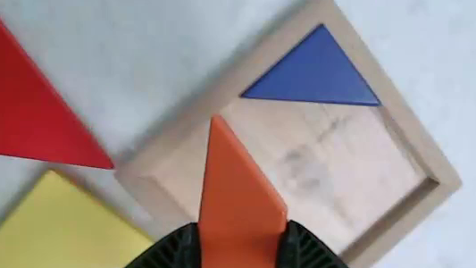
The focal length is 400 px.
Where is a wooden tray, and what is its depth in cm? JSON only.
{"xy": [396, 107], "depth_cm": 19.5}
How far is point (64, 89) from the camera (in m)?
0.171
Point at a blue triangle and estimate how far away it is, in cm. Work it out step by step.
Location: (315, 74)
Opposite edges: (310, 101), (315, 28)
Apparent size = √((315 − 310)² + (101 − 28)²) = 73 px
True size ≈ 3.2 cm
Depth = focal length × true size ÷ apparent size = 400 × 3.2 ÷ 73 = 17.5 cm
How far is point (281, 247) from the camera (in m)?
0.119
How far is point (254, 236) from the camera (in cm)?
12.2
